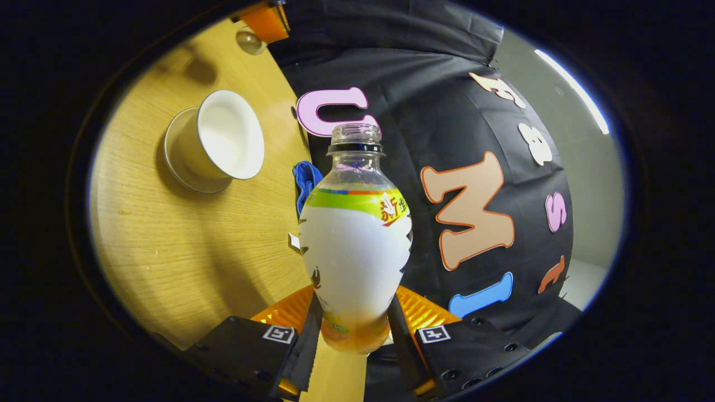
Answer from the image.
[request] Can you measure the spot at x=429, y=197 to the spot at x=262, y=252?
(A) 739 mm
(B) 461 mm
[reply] (B) 461 mm
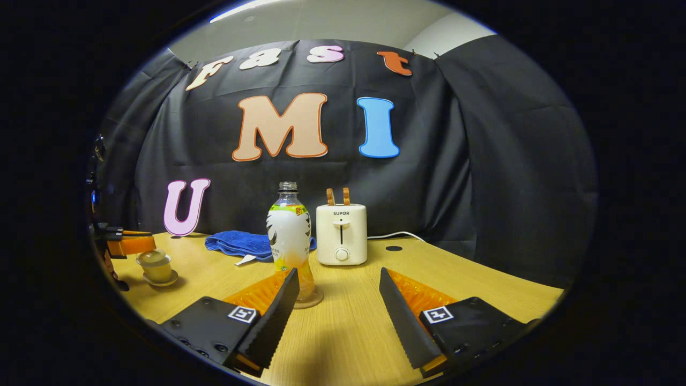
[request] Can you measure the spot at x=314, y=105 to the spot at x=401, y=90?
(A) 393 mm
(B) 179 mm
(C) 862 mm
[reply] (A) 393 mm
